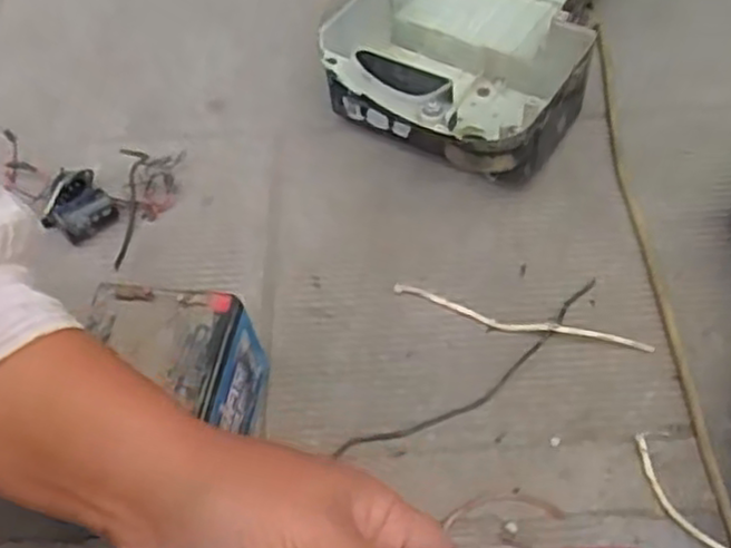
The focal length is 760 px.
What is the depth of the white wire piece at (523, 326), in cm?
61.6
